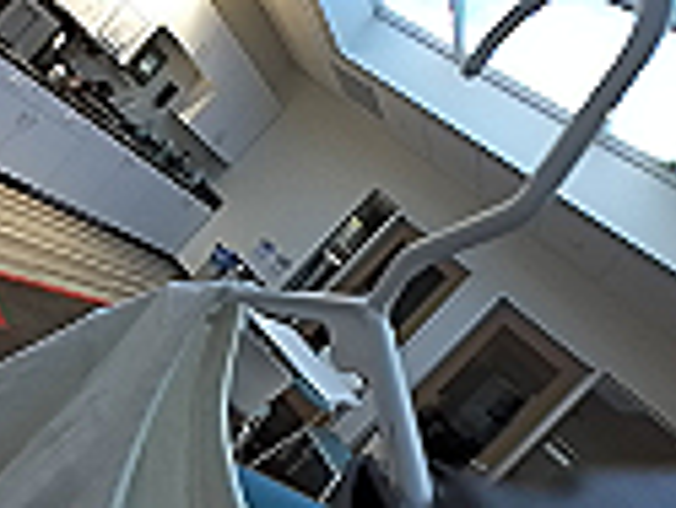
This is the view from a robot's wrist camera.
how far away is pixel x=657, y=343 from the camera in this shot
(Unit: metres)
4.46 m.
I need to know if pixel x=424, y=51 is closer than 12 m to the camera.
Yes.
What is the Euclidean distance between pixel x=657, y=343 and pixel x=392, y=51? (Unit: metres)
3.67 m.
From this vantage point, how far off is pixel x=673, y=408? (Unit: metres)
4.27 m.
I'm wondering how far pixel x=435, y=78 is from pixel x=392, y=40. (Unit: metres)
0.67 m.
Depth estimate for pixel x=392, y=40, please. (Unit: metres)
5.08 m.
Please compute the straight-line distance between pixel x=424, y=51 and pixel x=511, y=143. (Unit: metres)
1.34 m.
